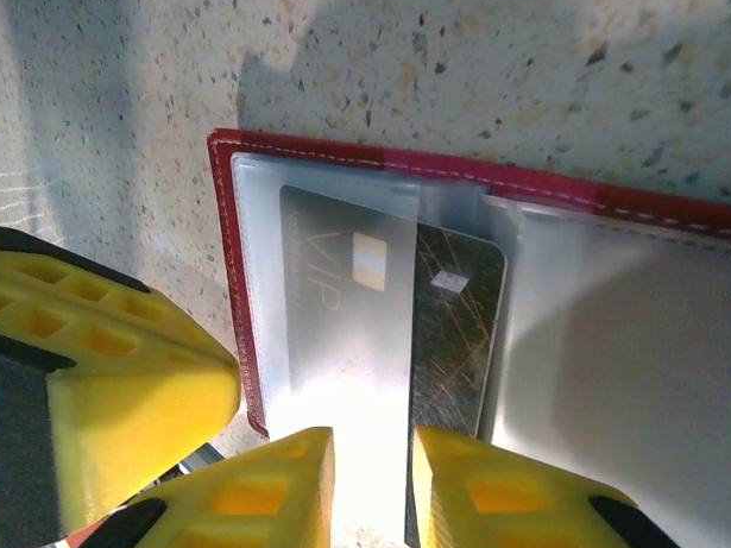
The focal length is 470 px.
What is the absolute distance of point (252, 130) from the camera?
122 millimetres

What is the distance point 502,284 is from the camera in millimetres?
79

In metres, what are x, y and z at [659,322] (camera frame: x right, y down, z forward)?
(0.043, 0.007, 0.067)

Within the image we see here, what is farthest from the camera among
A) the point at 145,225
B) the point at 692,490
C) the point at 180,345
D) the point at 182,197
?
the point at 145,225

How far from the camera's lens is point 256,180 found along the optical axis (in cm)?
11.1

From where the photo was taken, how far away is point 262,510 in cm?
7.1

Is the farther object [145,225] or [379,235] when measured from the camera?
[145,225]

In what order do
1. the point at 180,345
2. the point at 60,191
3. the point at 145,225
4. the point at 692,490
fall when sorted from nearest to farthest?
1. the point at 692,490
2. the point at 180,345
3. the point at 145,225
4. the point at 60,191

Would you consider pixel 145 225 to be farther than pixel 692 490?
Yes

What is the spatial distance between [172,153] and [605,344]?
0.141m

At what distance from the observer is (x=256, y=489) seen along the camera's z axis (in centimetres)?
7.1

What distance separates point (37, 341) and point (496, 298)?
8.2 centimetres

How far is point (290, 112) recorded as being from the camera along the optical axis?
111 millimetres

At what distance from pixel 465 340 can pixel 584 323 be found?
21mm

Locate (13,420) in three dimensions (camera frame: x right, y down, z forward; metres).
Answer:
(-0.060, 0.025, 0.079)

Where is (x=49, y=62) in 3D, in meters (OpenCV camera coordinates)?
(-0.138, -0.092, 0.202)

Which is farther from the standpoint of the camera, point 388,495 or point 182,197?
point 182,197

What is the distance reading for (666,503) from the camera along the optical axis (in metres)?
0.074

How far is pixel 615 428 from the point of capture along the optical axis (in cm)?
7.6

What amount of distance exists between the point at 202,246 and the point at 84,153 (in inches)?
3.76

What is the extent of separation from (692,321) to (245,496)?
0.070 meters

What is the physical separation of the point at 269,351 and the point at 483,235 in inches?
3.04

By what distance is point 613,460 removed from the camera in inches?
3.07
